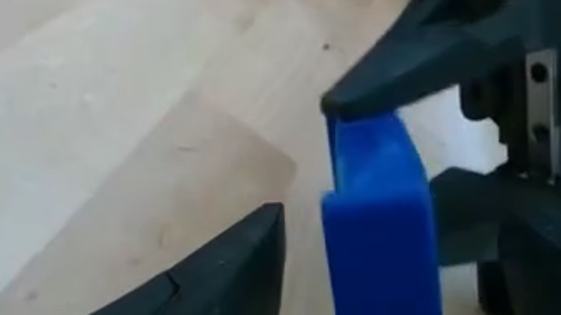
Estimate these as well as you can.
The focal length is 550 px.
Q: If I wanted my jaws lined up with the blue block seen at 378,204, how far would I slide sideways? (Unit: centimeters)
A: 0.4 centimetres left
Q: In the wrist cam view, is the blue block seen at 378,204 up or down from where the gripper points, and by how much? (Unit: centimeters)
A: 1.7 centimetres up
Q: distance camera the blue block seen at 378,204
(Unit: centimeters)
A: 8.0 centimetres
